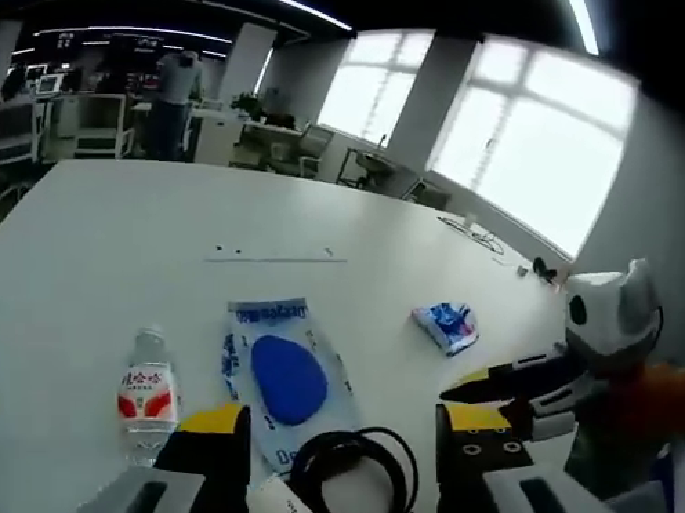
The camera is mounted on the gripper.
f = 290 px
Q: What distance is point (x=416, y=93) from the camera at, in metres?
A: Close to 2.914m.
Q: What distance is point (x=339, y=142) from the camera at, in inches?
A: The depth is 152.9in.
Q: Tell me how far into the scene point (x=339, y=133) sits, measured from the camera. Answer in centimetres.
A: That's 398.9cm.
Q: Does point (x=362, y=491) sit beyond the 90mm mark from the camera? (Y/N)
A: Y
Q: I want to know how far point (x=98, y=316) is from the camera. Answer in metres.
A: Roughly 0.242m from the viewpoint.
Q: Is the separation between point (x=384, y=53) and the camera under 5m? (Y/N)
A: Y
